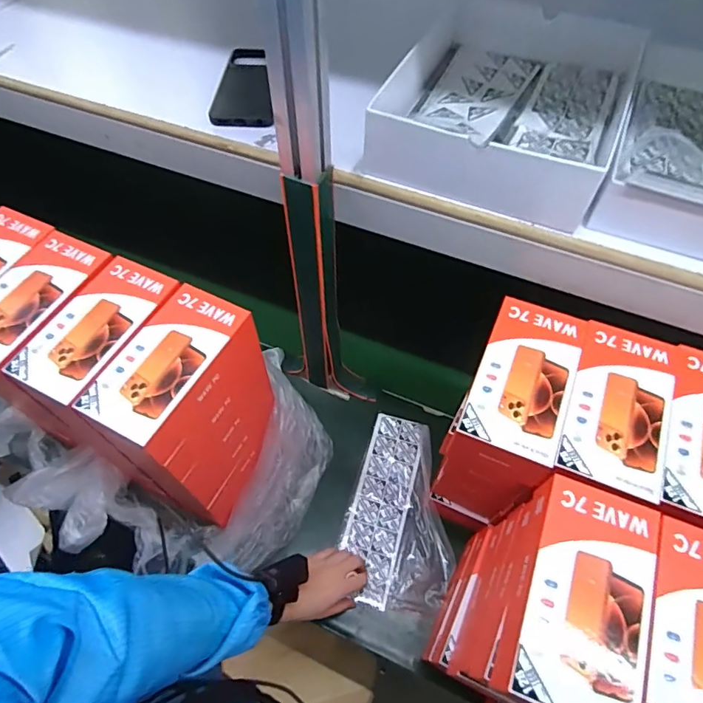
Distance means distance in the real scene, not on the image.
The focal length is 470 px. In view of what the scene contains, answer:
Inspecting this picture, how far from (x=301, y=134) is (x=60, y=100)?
37.9 centimetres

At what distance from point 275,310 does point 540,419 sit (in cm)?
64.3

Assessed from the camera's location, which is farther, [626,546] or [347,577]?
[347,577]

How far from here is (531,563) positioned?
0.39 meters

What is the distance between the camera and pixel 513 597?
39.8 cm

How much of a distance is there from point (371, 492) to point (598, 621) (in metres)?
0.42

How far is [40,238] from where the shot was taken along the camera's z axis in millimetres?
583

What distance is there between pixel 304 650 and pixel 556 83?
103.2 cm

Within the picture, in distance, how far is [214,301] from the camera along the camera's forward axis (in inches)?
20.74

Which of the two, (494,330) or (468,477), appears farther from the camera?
(468,477)

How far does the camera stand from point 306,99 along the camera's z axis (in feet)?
1.50

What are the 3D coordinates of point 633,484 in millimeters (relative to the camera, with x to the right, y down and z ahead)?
(251, 120, 415)

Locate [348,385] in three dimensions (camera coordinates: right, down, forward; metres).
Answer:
(-0.005, 0.064, 0.848)

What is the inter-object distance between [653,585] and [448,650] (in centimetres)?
26.1

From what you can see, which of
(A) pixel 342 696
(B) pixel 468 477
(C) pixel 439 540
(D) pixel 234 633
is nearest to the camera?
(D) pixel 234 633

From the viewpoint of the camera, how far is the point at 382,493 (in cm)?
74.4

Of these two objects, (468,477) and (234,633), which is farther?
(468,477)

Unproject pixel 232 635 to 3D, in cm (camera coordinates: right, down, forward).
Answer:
(-12.7, 30.5, 47.6)

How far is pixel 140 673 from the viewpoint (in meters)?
0.36

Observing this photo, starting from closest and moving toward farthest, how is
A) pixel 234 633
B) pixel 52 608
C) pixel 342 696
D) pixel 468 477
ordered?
pixel 52 608
pixel 234 633
pixel 468 477
pixel 342 696

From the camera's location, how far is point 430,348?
0.88 m

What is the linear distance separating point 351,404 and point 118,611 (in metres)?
0.53

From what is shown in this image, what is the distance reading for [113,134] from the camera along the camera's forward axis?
24.73 inches
